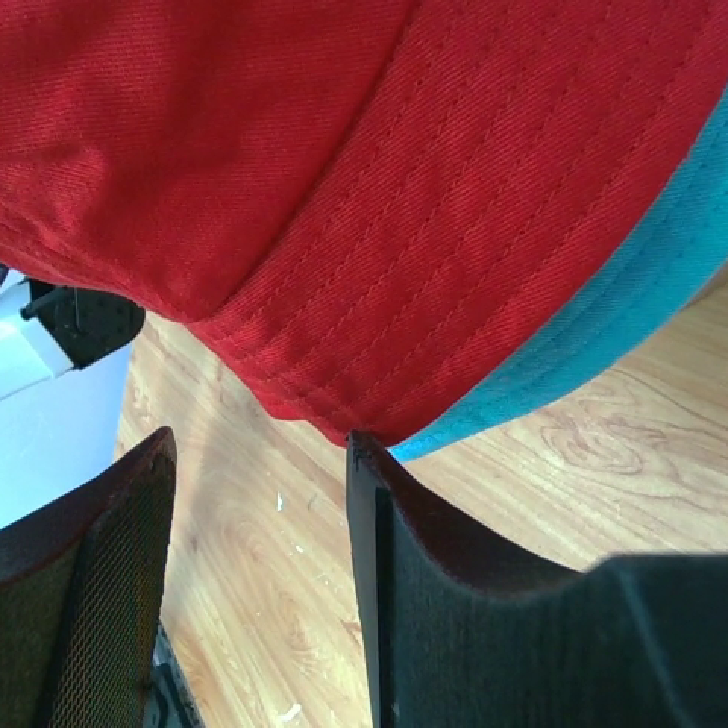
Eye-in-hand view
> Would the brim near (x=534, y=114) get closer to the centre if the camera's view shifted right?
Yes.
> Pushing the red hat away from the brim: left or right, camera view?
Left.
